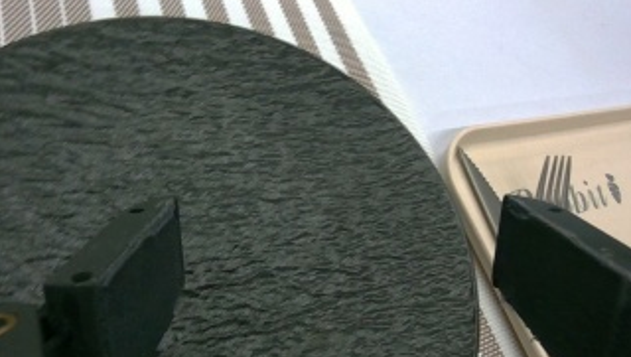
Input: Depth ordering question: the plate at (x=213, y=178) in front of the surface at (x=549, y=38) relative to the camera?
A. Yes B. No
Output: A
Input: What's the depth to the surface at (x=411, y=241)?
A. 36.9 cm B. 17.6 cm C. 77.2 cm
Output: B
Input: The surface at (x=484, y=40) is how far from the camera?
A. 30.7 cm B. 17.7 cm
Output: A
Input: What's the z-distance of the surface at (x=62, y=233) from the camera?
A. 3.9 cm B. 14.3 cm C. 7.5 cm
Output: B
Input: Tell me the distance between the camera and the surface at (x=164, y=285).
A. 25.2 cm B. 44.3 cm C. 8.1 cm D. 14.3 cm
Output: C
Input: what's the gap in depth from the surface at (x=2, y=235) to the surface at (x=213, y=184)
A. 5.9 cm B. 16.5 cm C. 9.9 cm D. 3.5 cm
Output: D
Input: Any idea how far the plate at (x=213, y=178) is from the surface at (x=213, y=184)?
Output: 0.3 cm
